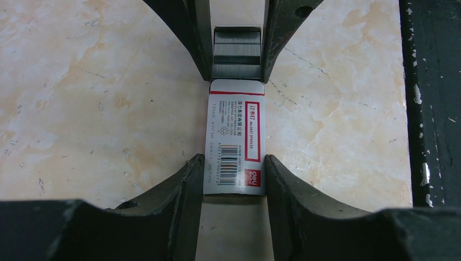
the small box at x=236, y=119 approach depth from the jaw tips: 22 mm
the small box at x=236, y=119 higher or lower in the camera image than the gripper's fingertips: higher
